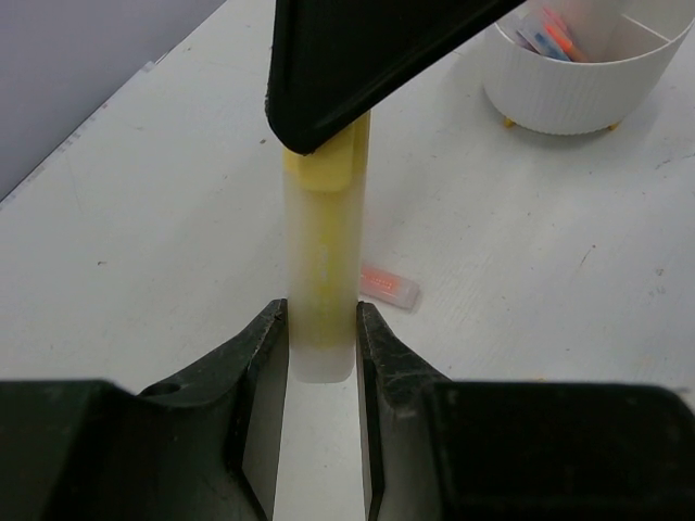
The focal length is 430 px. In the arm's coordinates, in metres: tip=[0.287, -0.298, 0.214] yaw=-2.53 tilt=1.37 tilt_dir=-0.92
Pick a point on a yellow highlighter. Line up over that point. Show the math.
Yellow highlighter: pixel (324, 181)
Going straight down, the gripper lands at: (324, 312)
Gap right in the image ≈ 0.011 m
Gap up in the image ≈ 0.014 m
Image right, in the arm's axes = (cos(yaw), sin(yaw)) = (cos(-2.53), sin(-2.53)) = (-0.819, -0.574)
Image up, in the arm's axes = (-sin(yaw), cos(yaw)) = (0.574, -0.819)
Move = gap right × image right + gap up × image up = 0.011 × (-0.819, -0.574) + 0.014 × (0.574, -0.819) = (-0.001, -0.018) m
Target = tip + move = (0.287, -0.298) + (-0.001, -0.018) = (0.286, -0.316) m
Distance to move = √((-0.001)² + (-0.018)²) = 0.018 m
Lined up to begin with (within 0.02 m)? 0.018 < 0.02, so yes
